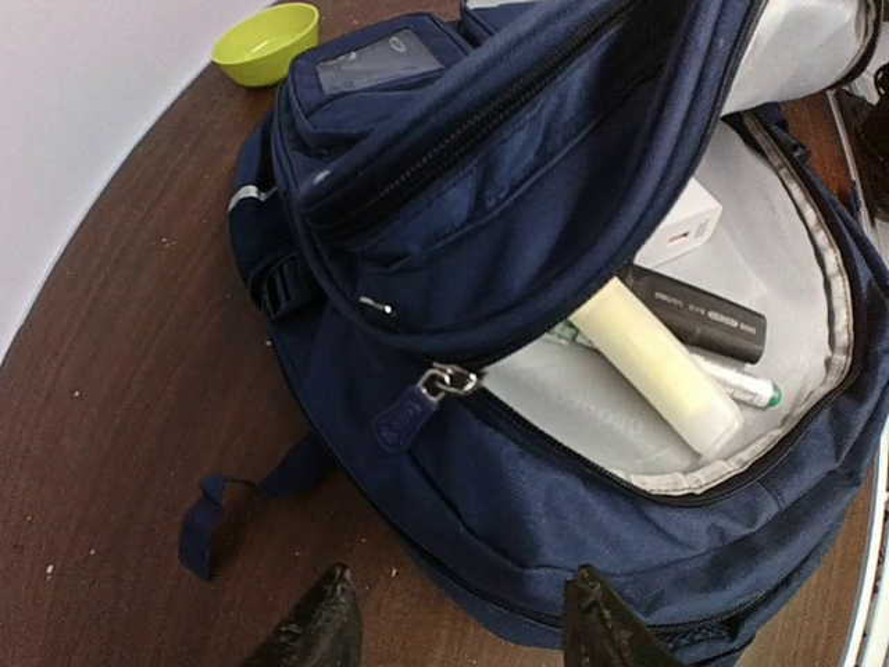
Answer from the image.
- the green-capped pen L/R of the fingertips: right
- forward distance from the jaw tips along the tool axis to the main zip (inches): 2.3
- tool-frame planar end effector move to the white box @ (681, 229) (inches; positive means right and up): [+3.8, +2.3]
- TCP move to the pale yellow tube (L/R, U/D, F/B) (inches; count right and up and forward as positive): [+2.7, +0.6, +3.0]
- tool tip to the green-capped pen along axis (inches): 3.1
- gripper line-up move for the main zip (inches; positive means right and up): [-0.2, +0.9]
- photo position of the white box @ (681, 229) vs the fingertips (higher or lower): higher
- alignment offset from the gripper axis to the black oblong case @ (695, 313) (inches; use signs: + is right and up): [+3.7, +1.1]
